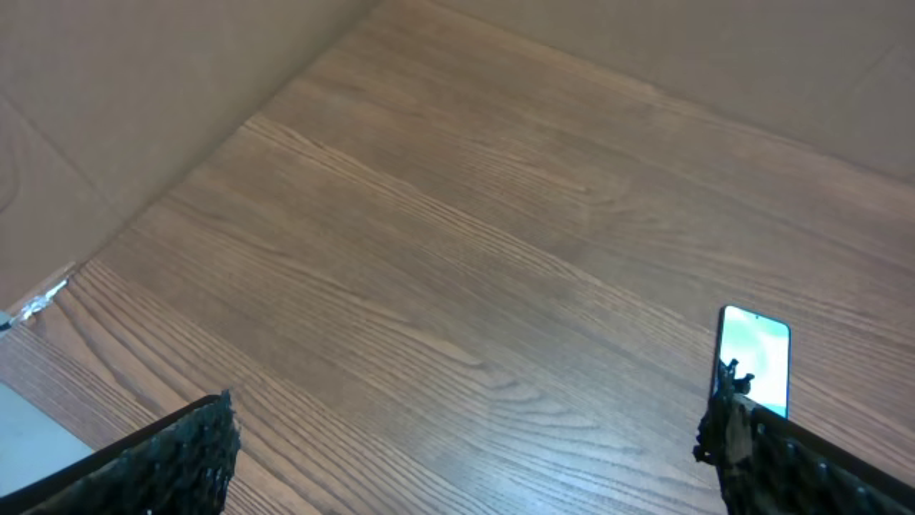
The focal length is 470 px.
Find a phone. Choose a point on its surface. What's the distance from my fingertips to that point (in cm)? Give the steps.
Where the fingertips would meet: pixel (454, 423), depth ≈ 9.5 cm
Phone: pixel (754, 336), depth ≈ 52.2 cm
Ahead = object depth − fingertip depth = 52.2 − 9.5 = 42.7 cm
Right of the fingertips ≈ 33.5 cm
Down from the fingertips ≈ 5.5 cm
Distance = √(ahead² + right² + down²) = √(42.7² + 33.5² + 5.5²) = 54.6 cm
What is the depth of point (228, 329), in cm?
50.5
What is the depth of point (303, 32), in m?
0.70
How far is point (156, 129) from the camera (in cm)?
54.8
